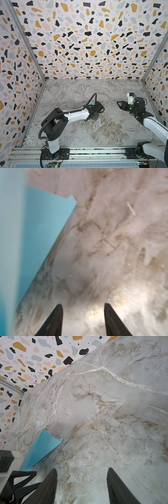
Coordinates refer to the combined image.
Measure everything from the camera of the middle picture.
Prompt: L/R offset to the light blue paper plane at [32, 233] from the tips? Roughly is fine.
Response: I'd say 7 centimeters to the left.

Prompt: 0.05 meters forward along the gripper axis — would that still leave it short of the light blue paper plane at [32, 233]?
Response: yes

